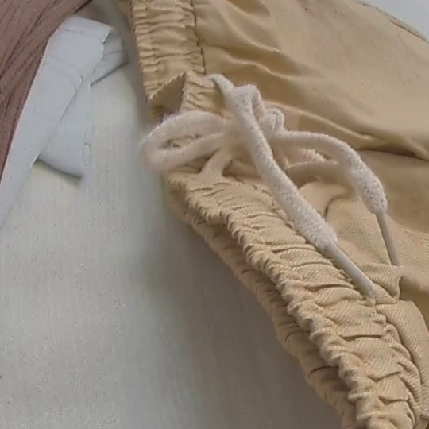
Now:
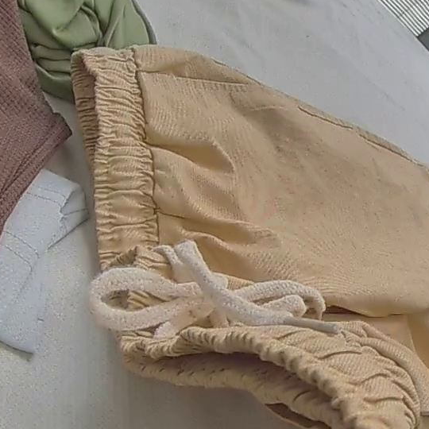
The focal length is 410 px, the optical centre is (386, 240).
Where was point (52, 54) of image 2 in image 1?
out of view
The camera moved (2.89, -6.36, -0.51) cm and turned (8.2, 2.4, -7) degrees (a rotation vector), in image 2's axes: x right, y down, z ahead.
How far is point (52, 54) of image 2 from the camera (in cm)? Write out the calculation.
In image 1: out of view, so can't triangulate
Depth ~ 17.6 cm
